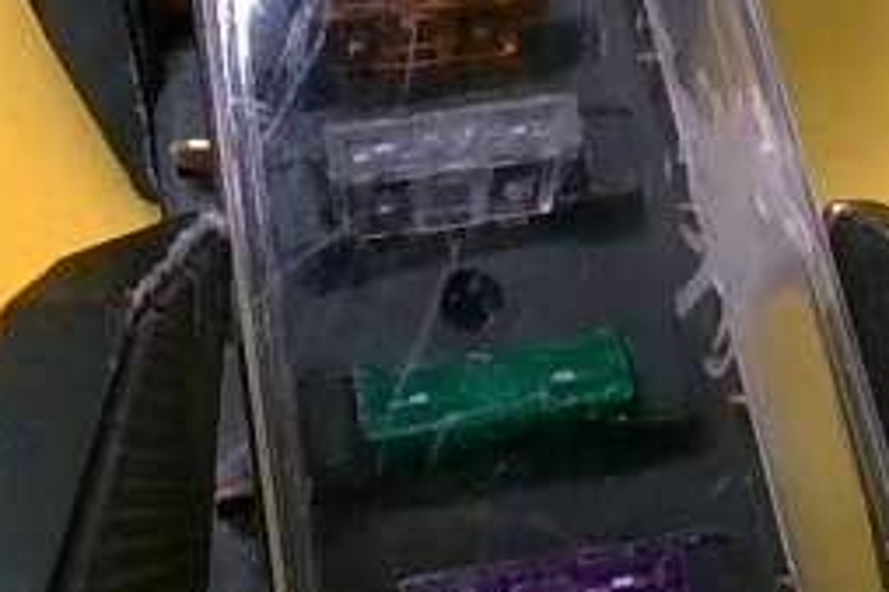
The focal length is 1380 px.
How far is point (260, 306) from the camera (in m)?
0.098
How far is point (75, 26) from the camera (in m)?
0.123
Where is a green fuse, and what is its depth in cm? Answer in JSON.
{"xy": [561, 383], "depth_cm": 9.6}
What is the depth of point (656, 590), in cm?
8.9
